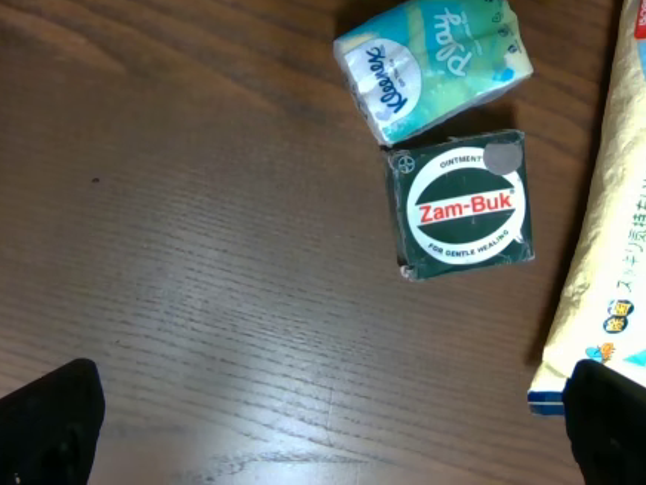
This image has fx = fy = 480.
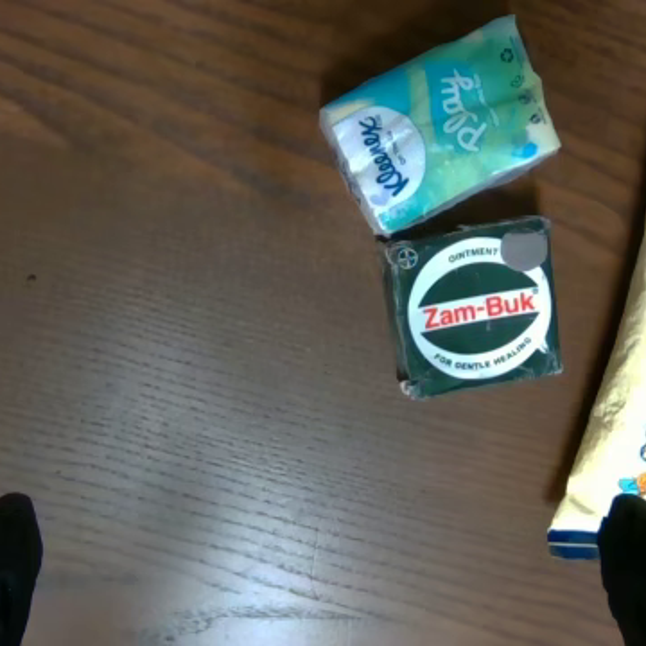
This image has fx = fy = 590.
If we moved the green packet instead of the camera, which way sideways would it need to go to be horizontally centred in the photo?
left
